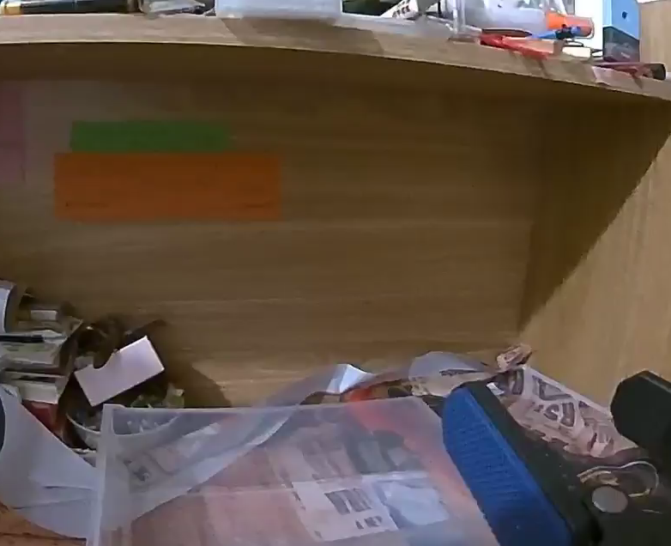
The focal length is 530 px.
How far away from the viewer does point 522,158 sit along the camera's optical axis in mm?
572

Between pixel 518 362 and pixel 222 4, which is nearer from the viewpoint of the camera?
pixel 222 4

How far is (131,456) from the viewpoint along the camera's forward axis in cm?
37.6

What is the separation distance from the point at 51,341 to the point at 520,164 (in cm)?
51.1

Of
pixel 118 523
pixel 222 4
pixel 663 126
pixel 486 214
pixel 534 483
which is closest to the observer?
pixel 534 483

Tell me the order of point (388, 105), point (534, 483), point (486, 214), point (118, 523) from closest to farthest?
point (534, 483) → point (118, 523) → point (388, 105) → point (486, 214)

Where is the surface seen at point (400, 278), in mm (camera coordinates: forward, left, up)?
(559, -69, -6)

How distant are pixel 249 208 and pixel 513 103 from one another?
31.7 cm

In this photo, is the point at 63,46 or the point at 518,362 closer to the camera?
the point at 63,46

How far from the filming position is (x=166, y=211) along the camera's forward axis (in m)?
0.457

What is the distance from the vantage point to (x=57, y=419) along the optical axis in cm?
37.5

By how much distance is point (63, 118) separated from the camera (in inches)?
15.82

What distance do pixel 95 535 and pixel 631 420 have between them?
0.243 m

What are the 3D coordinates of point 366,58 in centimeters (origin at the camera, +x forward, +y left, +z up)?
(28.1, -2.1, 11.9)

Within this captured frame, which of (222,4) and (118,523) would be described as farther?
(118,523)

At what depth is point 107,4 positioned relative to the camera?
0.697 ft

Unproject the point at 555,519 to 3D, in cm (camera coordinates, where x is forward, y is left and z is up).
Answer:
(7.3, -3.7, -3.9)

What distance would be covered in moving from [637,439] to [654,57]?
42.9 centimetres

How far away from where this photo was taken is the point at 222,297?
0.498 m

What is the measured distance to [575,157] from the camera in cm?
52.1

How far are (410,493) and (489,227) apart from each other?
1.001 ft

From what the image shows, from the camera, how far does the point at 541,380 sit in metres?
0.584

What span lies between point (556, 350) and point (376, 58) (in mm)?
421
